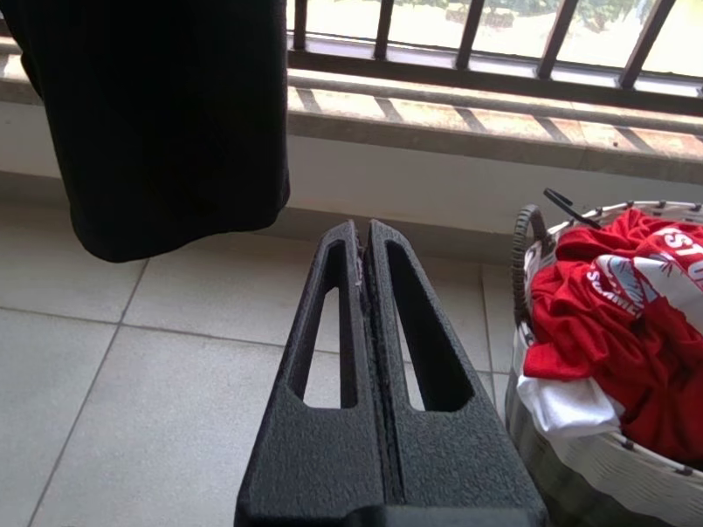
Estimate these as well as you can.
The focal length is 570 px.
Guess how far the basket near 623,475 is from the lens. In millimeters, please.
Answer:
529 mm
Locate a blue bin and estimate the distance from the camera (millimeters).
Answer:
Not in the image
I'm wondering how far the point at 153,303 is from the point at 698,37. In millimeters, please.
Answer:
938 mm
